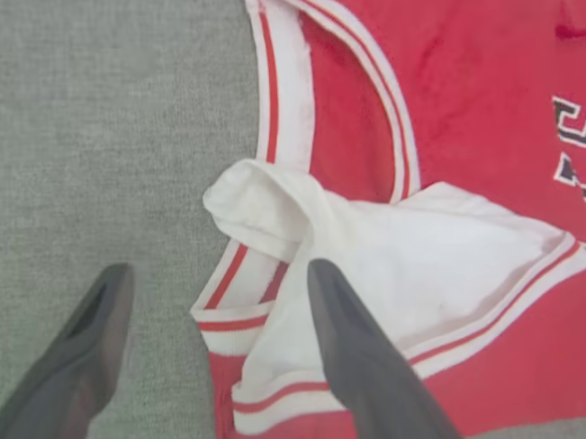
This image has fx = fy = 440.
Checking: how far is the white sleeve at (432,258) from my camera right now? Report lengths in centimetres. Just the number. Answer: 17.5
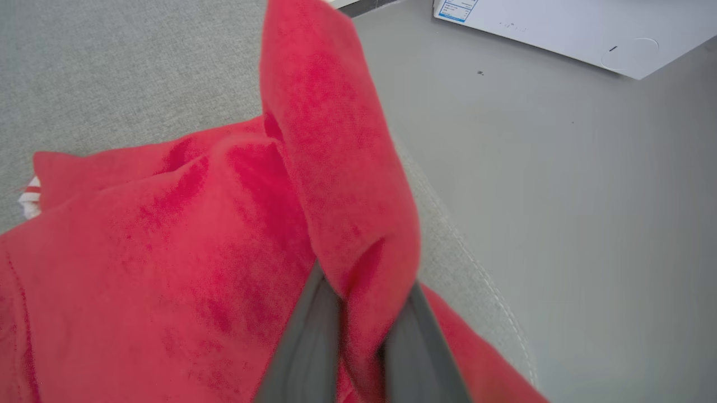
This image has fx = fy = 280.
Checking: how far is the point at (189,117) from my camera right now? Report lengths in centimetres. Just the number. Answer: 15.9
